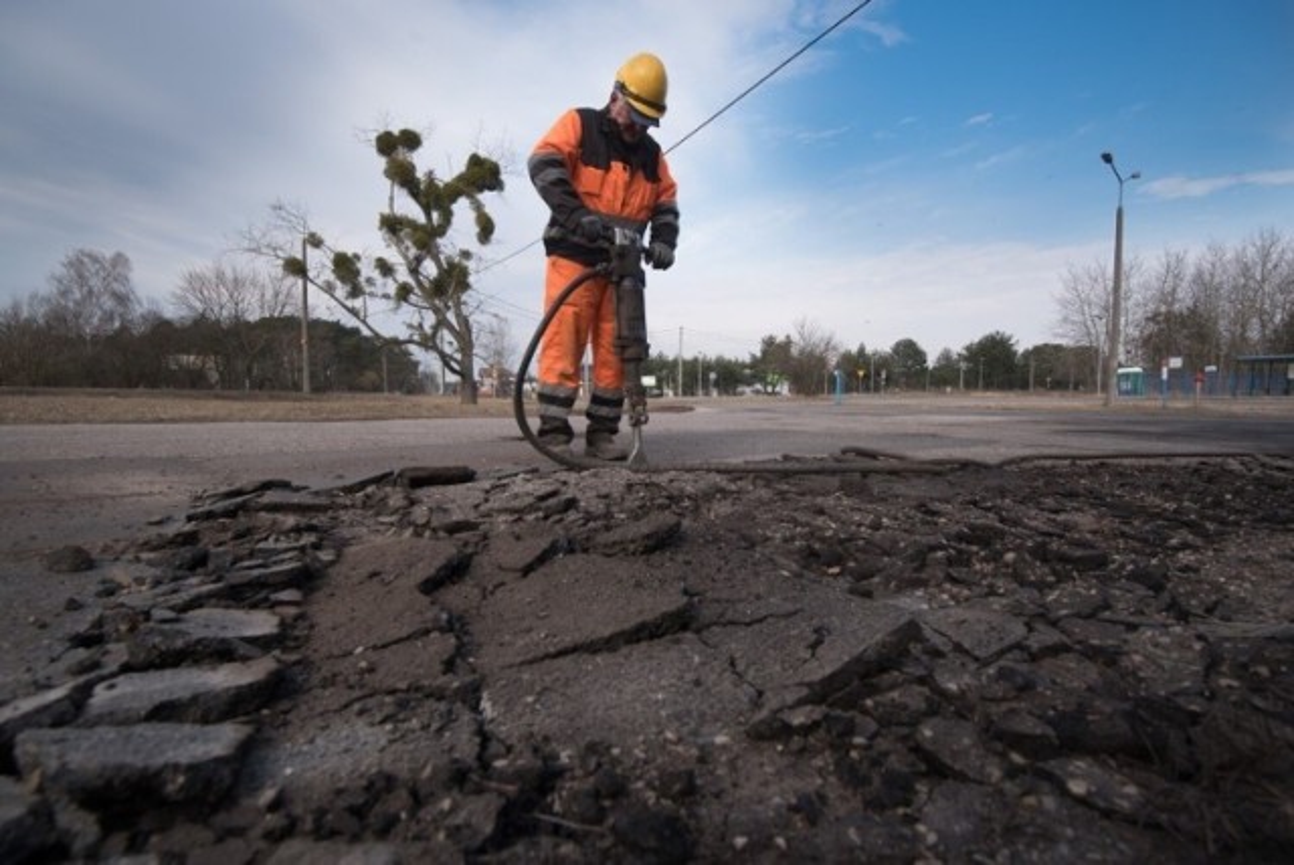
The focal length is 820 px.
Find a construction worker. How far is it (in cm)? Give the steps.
Pixel: (575, 239)
Edge pixels: (567, 453), (631, 57)
Span in the image = sqrt((631 - 567)**2 + (453 - 57)**2) = 401 px
Actual span ~ 168.6 cm
Depth = focal length * actual span / span in the image = 820 * 168.6 / 401 = 344.8 cm
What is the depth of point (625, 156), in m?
3.529
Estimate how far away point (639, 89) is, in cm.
339.6
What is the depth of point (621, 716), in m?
1.500
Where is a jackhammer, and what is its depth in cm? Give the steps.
Pixel: (623, 340)
Edge pixels: (577, 467), (631, 231)
Span in the image = sqrt((631 - 577)**2 + (467 - 231)**2) = 242 px
Actual span ~ 99.0 cm
Depth = focal length * actual span / span in the image = 820 * 99.0 / 242 = 335.5 cm
